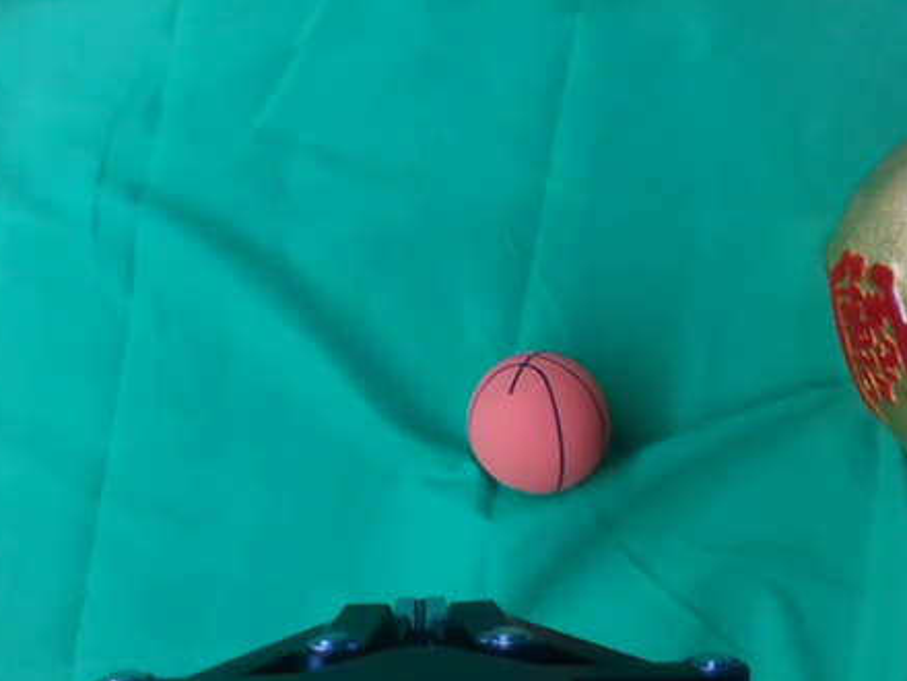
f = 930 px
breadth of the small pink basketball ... 58 mm
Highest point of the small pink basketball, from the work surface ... 50 mm
